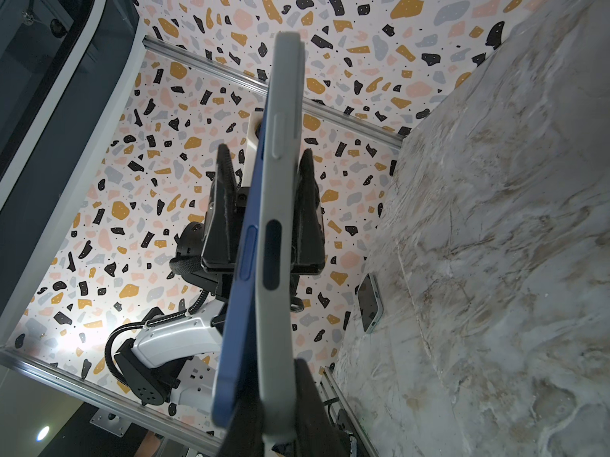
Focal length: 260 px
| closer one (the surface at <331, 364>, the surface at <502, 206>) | surface at <502, 206> |
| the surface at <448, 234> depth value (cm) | 45 |
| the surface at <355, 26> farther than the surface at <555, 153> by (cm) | 29 |
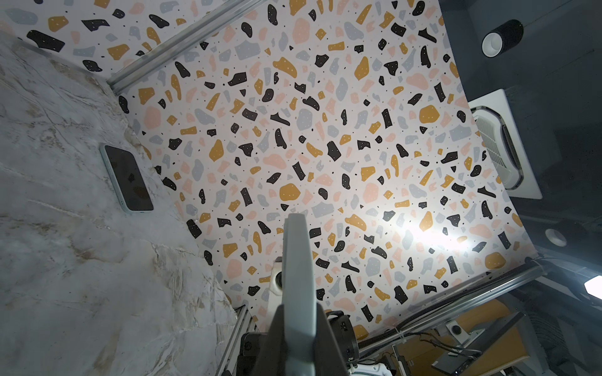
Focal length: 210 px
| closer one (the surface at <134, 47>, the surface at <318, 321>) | surface at <318, 321> |
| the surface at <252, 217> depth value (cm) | 68 |
